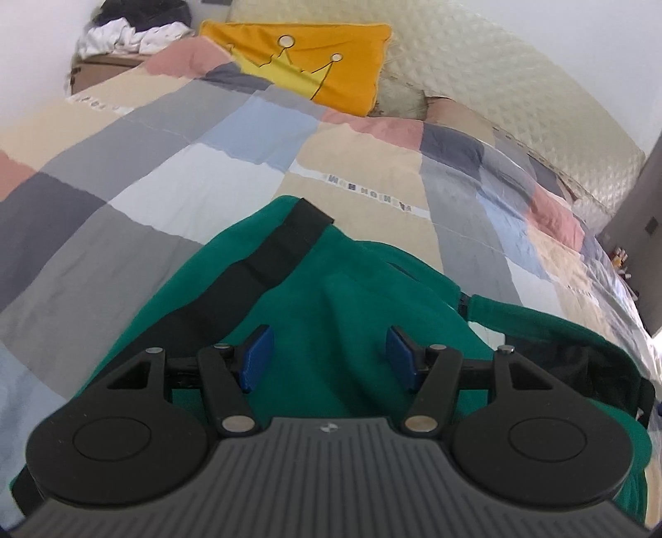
Work out how far the cream quilted headboard at (475, 70) is from the camera's viewpoint. Measure in cm. No need to be exact.
80
I'd like the distance from the camera to the point at (386, 127). Measure in cm. No need to be exact.
67
I'd like the distance from the camera to the point at (545, 180). Measure in cm. No need to be exact.
81
Camera distance of the point at (270, 115)? Measure in cm. No need to be exact.
55
